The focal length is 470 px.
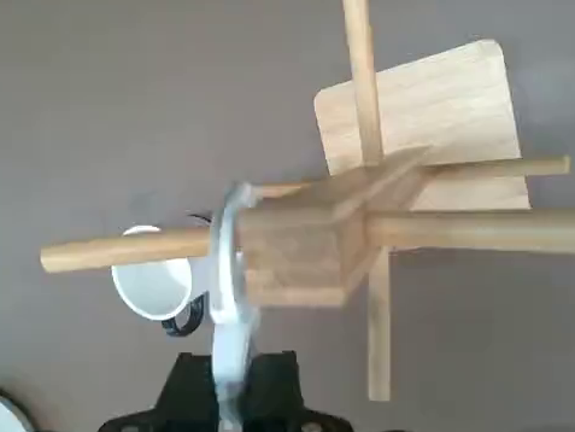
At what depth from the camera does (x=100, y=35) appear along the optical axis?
0.525m

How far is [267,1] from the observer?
451mm

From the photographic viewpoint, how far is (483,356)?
43.1 cm

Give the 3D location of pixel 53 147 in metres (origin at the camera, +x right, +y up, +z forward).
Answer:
(-0.296, 0.086, 0.577)

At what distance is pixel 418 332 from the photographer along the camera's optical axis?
449mm

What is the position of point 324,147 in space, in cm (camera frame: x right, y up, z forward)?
(3.5, 6.4, 44.2)

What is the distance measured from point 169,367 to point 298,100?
0.356m

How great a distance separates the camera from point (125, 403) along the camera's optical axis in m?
0.605

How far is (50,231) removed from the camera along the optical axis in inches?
23.77

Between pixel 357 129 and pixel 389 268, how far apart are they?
0.441 feet

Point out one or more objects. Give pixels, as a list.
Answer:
- wooden peg rack [359,233]
- black edged scissors [228,301]

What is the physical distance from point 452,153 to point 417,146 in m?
0.029

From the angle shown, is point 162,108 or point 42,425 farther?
point 42,425

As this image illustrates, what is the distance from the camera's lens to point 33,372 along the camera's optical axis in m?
0.662

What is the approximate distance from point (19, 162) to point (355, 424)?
53.0 centimetres

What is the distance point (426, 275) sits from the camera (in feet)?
1.438

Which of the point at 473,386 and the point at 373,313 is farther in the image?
the point at 473,386

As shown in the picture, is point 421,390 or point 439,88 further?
point 421,390
